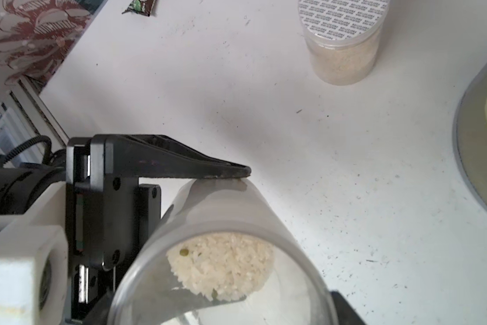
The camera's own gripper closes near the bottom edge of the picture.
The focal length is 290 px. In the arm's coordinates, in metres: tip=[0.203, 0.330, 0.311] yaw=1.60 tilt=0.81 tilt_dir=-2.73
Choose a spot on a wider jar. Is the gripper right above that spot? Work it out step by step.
Wider jar: at (344, 20)
Where the gripper would land: (313, 248)
Error right in the picture ≈ 0.055 m
Error up in the picture ≈ 0.201 m
Picture right, in the arm's axes = (cos(yaw), sin(yaw)) = (cos(1.60), sin(1.60)) = (-0.029, 1.000)
Picture up, in the arm's axes = (-sin(yaw), cos(yaw)) = (-1.000, -0.029)
Move = error right × picture right + error up × picture up = 0.055 × (-0.029, 1.000) + 0.201 × (-1.000, -0.029) = (-0.203, 0.049) m
Target = tip + move = (0.203, 0.330) + (-0.203, 0.049) = (0.000, 0.379) m
Distance to move = √((-0.203)² + 0.049²) = 0.209 m
Lined up (within 0.02 m)? 0.209 ≥ 0.02, so no
